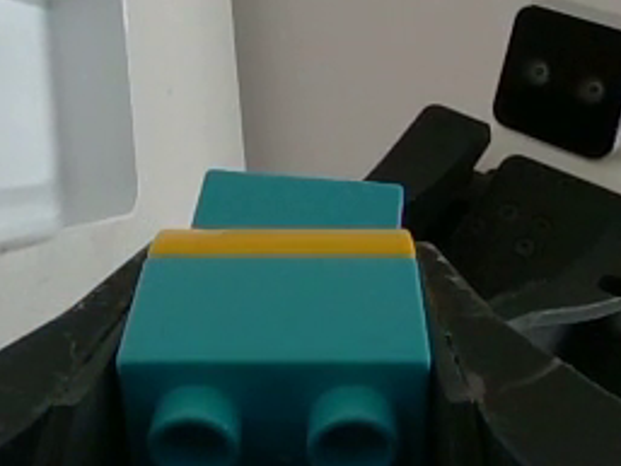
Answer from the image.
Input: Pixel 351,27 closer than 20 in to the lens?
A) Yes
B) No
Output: B
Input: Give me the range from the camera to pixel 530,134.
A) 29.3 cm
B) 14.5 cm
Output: A
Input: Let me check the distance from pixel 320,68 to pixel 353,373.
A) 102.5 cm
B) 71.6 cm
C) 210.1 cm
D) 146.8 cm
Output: B
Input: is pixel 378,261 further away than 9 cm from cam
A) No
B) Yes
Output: B
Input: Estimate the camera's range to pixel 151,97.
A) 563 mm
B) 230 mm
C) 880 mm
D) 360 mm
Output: A
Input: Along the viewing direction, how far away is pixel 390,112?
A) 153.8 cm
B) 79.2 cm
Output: B
